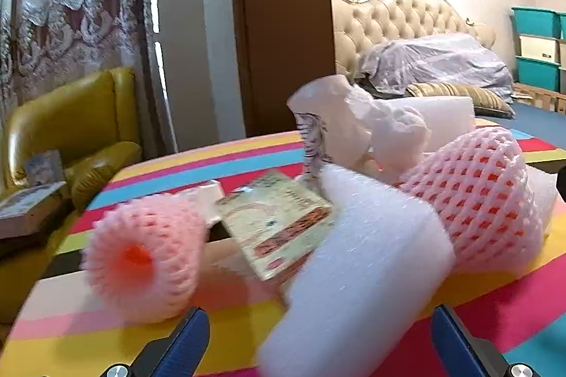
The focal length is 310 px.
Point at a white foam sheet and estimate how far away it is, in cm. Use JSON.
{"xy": [360, 294], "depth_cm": 10.3}
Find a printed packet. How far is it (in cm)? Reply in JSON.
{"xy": [278, 224], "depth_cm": 15.9}
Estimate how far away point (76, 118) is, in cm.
101.5
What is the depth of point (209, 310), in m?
0.179
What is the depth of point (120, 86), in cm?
114.1
